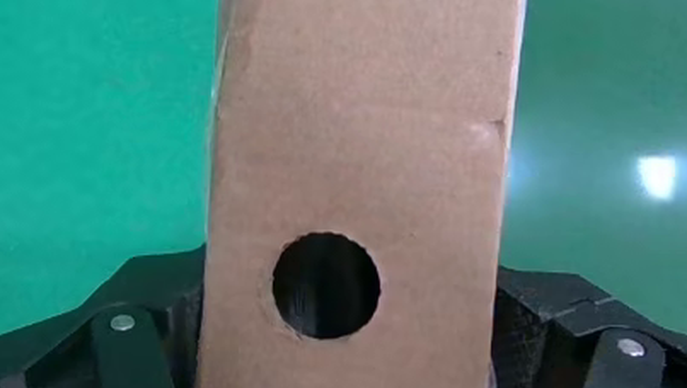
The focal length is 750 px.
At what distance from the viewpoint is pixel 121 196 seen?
57.2 cm

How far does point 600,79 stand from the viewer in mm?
816

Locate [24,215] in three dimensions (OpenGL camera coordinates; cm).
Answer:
(-23.7, -1.6, -53.5)

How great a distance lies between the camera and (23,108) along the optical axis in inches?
21.39

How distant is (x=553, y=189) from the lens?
0.795m

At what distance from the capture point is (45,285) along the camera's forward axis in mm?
536

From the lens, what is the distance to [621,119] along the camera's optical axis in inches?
32.21

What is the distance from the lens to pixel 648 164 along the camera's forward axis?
82.3 centimetres

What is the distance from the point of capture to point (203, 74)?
62.0 cm

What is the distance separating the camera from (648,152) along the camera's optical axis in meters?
0.824

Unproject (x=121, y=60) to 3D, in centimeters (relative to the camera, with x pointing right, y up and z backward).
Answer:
(-17.8, 10.7, -58.6)

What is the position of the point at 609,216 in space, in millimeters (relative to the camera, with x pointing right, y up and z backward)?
(278, -25, -808)
